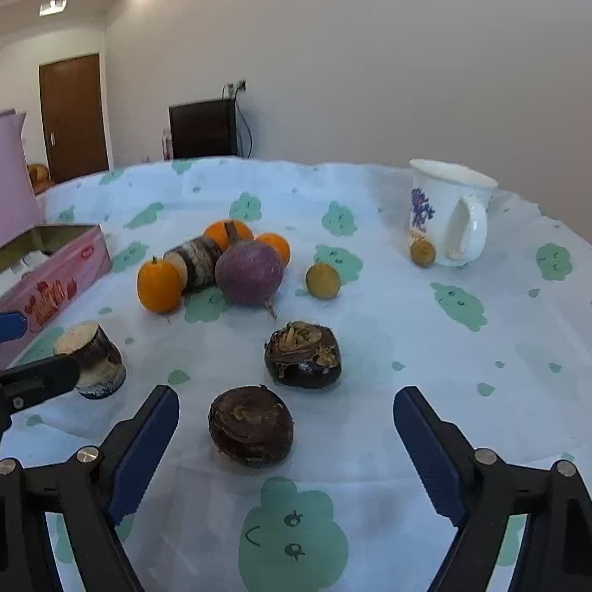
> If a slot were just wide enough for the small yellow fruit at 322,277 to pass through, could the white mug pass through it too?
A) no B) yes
A
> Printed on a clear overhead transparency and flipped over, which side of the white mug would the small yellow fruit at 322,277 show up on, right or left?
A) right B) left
A
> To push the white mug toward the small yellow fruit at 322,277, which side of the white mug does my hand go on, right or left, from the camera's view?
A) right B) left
A
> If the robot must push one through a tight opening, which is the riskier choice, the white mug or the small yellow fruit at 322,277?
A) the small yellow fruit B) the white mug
B
